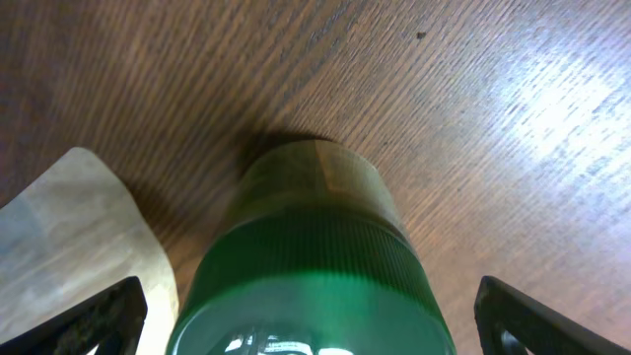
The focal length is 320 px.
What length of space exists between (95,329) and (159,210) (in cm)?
8.1

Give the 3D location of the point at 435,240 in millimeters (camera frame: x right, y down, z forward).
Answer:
(60, 31, 157)

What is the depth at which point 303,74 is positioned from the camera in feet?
0.410

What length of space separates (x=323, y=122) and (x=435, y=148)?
0.162 feet

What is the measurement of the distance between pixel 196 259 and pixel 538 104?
170mm

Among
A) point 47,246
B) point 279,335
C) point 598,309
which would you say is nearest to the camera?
point 279,335

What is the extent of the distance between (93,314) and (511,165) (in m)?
0.159

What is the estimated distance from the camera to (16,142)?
0.136 metres

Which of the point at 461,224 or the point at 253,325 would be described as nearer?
the point at 253,325

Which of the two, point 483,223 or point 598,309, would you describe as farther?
point 598,309

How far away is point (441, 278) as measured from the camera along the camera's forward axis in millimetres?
167

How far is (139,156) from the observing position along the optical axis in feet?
0.454

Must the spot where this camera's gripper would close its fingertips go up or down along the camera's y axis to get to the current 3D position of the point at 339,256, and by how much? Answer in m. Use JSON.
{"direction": "up", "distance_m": 0.019}

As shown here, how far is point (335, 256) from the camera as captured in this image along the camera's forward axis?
0.063m

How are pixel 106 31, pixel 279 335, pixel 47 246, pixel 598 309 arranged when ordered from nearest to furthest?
pixel 279 335
pixel 106 31
pixel 47 246
pixel 598 309

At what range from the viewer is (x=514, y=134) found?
135 millimetres

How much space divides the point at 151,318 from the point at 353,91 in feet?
0.443

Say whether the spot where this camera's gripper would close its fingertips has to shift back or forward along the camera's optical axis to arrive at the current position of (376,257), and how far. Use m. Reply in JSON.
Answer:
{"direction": "back", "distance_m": 0.029}

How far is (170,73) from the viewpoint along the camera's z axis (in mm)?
124

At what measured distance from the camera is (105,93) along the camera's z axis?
0.127 metres

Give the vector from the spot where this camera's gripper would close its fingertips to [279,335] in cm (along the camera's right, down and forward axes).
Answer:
(-0.6, -0.6, -3.6)

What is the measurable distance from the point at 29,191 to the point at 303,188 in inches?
5.48

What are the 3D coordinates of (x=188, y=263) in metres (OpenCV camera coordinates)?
(-0.063, 0.044, 0.162)

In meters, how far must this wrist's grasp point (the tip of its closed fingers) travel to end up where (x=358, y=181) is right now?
0.037

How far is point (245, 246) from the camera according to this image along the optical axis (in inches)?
2.74

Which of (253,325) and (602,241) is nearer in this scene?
(253,325)

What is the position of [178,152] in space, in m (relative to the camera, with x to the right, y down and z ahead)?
(-0.058, -0.010, 0.138)
